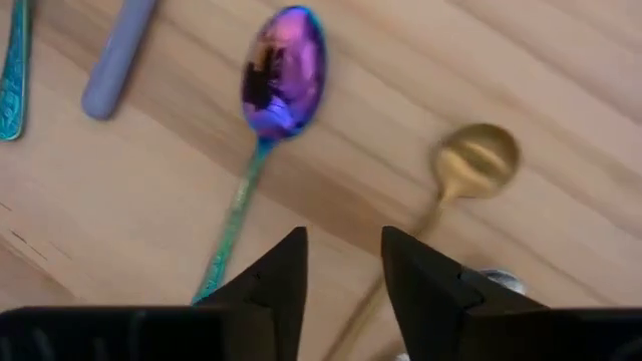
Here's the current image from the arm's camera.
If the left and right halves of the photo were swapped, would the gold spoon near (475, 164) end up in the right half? No.
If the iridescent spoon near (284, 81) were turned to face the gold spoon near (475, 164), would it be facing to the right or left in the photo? Right.
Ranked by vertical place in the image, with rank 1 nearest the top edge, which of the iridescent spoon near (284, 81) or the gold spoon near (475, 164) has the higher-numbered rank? The gold spoon.
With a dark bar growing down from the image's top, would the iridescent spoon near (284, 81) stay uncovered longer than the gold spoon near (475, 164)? No.
